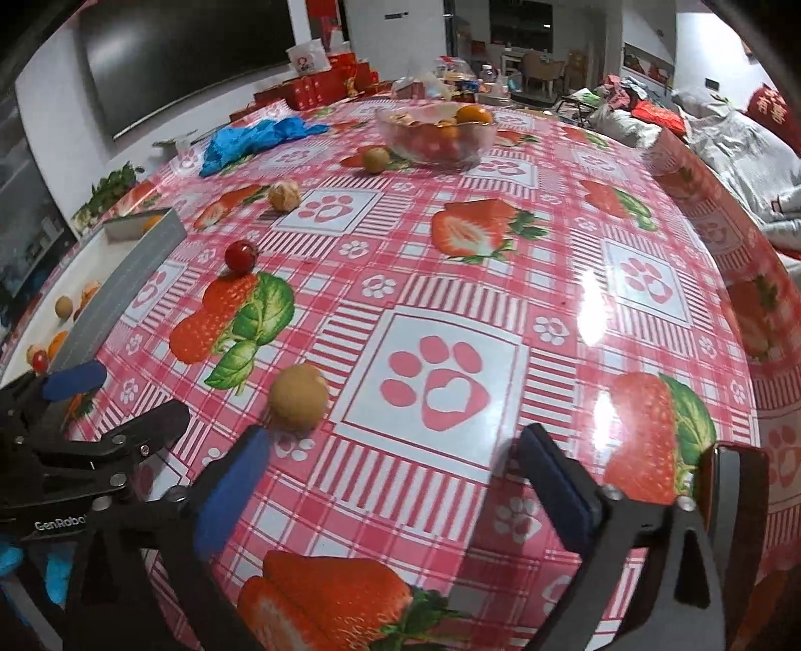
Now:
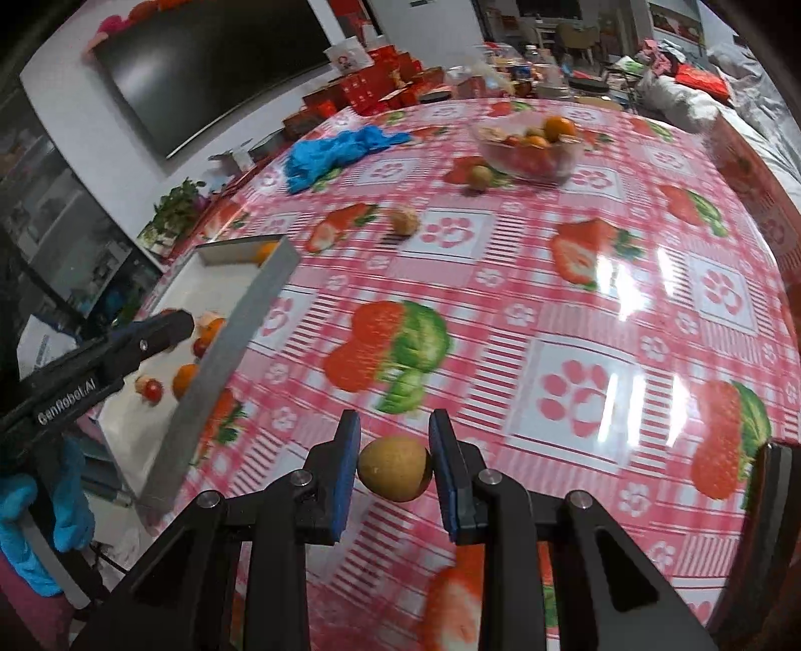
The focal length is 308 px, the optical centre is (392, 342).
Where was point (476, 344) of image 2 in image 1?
[321, 316]
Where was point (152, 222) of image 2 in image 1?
[88, 204]
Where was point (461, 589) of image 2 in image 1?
[273, 607]
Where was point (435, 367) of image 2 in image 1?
[272, 339]
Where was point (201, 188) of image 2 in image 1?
[138, 174]
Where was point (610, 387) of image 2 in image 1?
[482, 370]
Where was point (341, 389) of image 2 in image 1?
[179, 361]
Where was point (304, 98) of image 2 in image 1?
[255, 95]
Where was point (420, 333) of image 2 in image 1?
[265, 304]
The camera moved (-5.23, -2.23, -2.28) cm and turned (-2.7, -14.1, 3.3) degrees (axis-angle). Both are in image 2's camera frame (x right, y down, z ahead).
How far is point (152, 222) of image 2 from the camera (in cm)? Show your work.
In image 1: (88, 204)
Lens distortion: too large to triangulate
Estimated depth ≈ 127.1 cm
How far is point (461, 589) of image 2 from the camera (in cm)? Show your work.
In image 1: (273, 607)
Lens distortion: too large to triangulate
Estimated depth ≈ 11.4 cm
